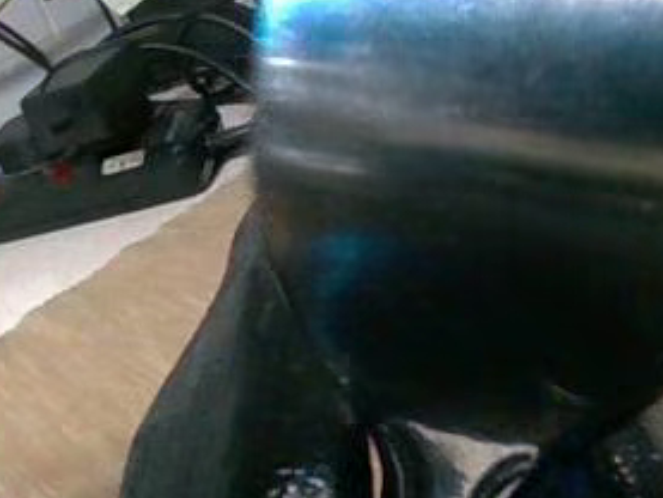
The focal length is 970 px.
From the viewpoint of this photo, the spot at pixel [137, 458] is 0.068 metres away.
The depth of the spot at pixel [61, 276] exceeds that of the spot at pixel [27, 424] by 0.114 metres.
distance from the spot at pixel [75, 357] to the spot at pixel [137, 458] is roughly 0.308 metres
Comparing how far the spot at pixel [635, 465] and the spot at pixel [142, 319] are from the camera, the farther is the spot at pixel [142, 319].
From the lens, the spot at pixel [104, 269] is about 0.432 metres away.
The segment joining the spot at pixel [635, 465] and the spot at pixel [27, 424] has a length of 0.298 metres.
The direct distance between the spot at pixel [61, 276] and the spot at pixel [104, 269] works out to 0.028 metres.
